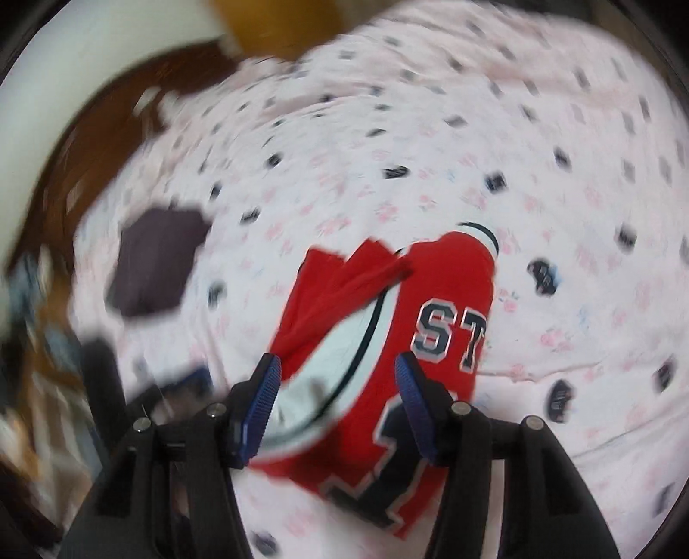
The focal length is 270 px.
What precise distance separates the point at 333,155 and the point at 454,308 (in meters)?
0.32

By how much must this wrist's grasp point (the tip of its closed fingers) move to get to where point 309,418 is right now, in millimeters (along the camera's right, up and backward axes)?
(-19, -46, -27)

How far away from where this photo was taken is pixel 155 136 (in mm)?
886

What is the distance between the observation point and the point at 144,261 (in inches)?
12.51

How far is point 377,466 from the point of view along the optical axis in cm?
12.7

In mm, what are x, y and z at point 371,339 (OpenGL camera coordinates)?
(22, -31, -166)

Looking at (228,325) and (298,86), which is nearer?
(228,325)

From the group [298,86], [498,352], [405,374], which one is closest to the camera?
[405,374]

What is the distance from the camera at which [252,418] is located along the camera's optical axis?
7.6 centimetres

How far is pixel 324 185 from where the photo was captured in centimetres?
34.1

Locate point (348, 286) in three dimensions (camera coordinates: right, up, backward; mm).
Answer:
(8, 2, -186)

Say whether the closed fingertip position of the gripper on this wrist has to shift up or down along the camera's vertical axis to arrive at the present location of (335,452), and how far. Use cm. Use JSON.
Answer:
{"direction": "down", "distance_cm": 6.3}

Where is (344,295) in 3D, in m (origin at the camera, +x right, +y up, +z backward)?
(0.005, -0.004, -0.184)

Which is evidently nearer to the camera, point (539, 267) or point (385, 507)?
point (385, 507)

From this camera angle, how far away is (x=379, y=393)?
150mm

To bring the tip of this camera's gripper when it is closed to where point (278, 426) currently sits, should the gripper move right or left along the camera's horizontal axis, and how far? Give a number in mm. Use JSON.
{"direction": "left", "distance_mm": 40}

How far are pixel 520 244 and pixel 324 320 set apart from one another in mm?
184

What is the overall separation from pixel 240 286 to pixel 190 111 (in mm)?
1070

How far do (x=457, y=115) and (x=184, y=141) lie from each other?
90.4 centimetres

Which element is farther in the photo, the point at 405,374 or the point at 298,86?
the point at 298,86

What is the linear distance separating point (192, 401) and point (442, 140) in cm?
44.3

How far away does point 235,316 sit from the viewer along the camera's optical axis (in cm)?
27.6

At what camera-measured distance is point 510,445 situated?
0.06 meters

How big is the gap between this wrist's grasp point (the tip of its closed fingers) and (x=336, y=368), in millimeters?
40

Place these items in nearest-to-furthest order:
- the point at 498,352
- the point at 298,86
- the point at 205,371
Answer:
the point at 498,352 < the point at 205,371 < the point at 298,86

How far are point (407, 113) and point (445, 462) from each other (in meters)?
0.48

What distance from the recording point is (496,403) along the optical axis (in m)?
0.14
